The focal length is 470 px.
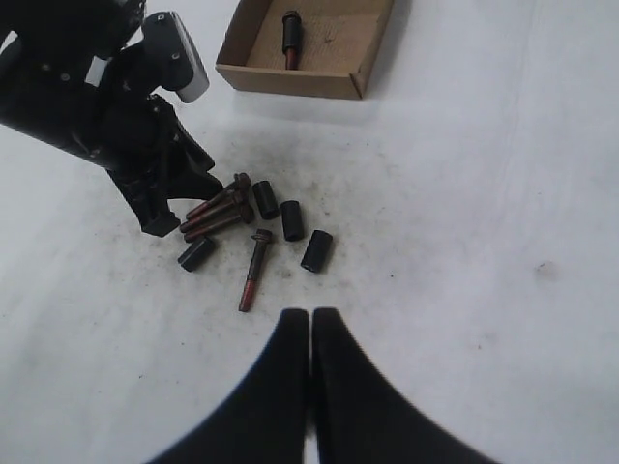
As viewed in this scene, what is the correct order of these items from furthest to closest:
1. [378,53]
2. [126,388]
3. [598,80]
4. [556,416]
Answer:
[378,53] → [126,388] → [598,80] → [556,416]

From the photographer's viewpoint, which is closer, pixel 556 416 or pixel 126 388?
pixel 556 416

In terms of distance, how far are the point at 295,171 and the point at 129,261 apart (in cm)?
19.2

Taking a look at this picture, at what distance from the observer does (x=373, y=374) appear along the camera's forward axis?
0.281 feet

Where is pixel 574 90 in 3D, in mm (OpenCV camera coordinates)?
(218, -99, 395)

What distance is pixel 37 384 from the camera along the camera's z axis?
46.1cm

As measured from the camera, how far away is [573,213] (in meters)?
0.36

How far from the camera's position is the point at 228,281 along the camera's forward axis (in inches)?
17.12

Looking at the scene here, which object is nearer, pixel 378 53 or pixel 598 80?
pixel 598 80

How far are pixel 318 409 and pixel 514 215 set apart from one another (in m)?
0.32

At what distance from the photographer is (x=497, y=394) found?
12.98 inches

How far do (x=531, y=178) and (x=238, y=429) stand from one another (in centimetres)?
36.7

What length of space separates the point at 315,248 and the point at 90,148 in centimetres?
18.8

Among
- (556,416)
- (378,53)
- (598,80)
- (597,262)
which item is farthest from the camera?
(378,53)

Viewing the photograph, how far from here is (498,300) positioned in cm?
35.3

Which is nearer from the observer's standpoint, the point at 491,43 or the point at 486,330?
the point at 486,330

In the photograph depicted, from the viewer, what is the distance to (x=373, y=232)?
40.6cm

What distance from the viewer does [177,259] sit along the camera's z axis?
0.45 metres

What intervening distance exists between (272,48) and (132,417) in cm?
39.0

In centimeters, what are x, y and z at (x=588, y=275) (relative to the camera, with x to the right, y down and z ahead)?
(19.7, 4.7, 33.9)

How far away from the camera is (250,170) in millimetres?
474

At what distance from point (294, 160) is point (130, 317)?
21.7cm

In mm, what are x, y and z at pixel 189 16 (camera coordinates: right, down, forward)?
(-150, -240, 593)
